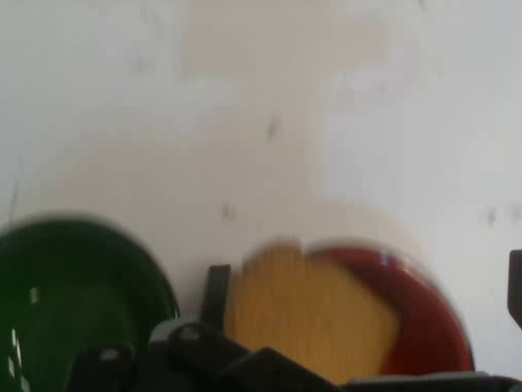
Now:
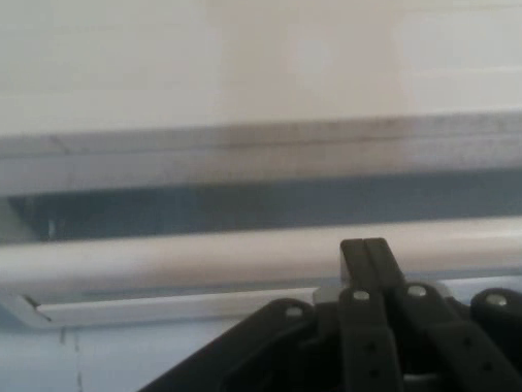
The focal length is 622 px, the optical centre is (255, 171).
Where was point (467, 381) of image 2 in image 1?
on the gripper
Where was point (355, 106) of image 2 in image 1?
out of view
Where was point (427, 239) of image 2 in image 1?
out of view
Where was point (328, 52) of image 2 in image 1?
out of view
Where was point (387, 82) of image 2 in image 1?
out of view
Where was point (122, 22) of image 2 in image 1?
out of view
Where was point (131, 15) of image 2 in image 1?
out of view
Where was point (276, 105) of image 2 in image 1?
out of view
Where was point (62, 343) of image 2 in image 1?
out of view
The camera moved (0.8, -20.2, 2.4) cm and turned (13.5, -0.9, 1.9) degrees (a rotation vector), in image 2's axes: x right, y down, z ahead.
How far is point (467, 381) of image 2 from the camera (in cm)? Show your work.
Same point in image 1: it moves with the camera, so can't triangulate
Depth ≈ 10.0 cm
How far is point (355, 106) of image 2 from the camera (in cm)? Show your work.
Same point in image 1: out of view, so can't triangulate
Depth ≈ 25.9 cm
